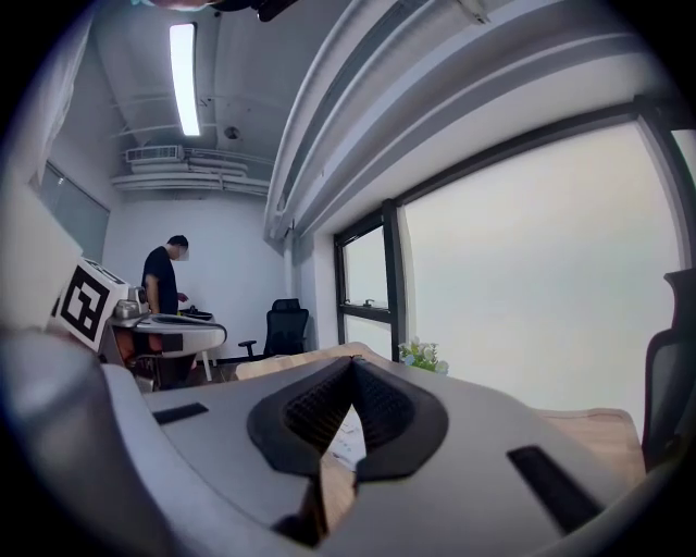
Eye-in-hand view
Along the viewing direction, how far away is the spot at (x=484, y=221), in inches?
27 in
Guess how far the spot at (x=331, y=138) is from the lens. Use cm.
76 cm
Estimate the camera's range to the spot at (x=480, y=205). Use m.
0.70 m
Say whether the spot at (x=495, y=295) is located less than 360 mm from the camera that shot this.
no
